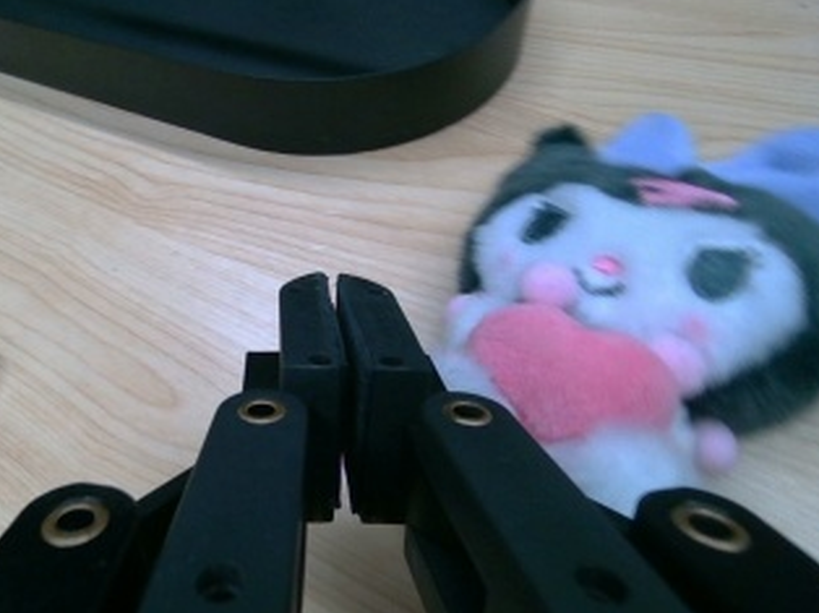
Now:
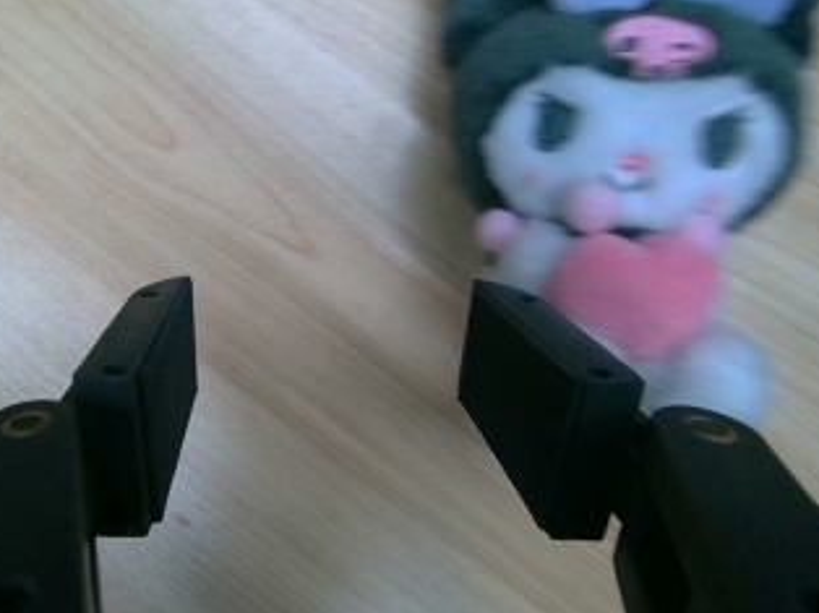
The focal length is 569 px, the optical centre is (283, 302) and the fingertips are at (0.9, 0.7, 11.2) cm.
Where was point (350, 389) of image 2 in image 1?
out of view
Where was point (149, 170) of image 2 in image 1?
[150, 432]
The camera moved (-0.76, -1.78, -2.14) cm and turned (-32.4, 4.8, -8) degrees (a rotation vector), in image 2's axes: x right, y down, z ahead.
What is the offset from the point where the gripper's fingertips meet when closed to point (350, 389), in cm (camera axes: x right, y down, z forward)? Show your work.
Same point in image 1: out of view, so can't triangulate
Depth by eye ≈ 15.5 cm
Right of the camera = (x - centre x) × depth / focal length = (350 - 283) × 15.5 / 569 = 1.8 cm
Down from the camera = (y - centre y) × depth / focal length = (389 - 302) × 15.5 / 569 = 2.4 cm
From the fingertips = (right, down, depth) - fingertips = (1.8, 2.4, 15.5) - (0.9, 0.7, 11.2) = (0.9, 1.7, 4.3) cm
Would the fingertips close on that exact spot? no
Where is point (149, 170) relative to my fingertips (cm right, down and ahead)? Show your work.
Same point in image 1: (150, 432)
Lens distortion: small
Without the rotation = (150, 432) rotated by (32.4, -4.8, 8) degrees = (96, 74)
Parallax in y = 74 - 170 = -96 px
Pixels from centre = 74 - 302 = -228 px
Depth = (focal length × move down - pixels from centre × move ahead) / parallax = (569 × (-1.78) - (-228) × (-2.14)) / (-96) = (-1012.82 - 487.92) / (-96) = -1500.74 / (-96) = 15.6 cm
Right of the camera = (x - centre x) × depth / focal length = (149 - 283) × 15.6 / 569 = -3.7 cm
Down from the camera = (y - centre y) × depth / focal length = (170 - 302) × 15.6 / 569 = -3.6 cm
From the fingertips = (right, down, depth) - fingertips = (-3.7, -3.6, 15.6) - (0.9, 0.7, 11.2) = (-4.6, -4.3, 4.4) cm
Would the fingertips close on that exact spot? no
